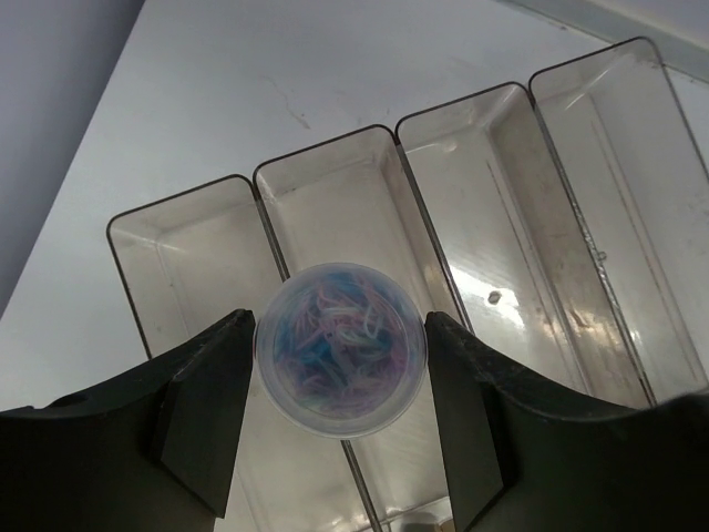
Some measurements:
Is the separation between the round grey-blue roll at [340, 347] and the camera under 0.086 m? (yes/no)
No
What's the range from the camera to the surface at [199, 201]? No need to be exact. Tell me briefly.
0.24 m.
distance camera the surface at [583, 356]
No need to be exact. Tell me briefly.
Roughly 0.28 m from the viewpoint.
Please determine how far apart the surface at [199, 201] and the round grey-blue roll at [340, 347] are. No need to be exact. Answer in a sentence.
That's roughly 0.14 m.
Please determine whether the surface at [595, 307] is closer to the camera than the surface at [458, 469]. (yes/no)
No
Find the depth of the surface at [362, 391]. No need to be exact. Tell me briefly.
Estimated at 0.14 m.
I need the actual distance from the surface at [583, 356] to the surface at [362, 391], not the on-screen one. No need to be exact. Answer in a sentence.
They're about 0.20 m apart.
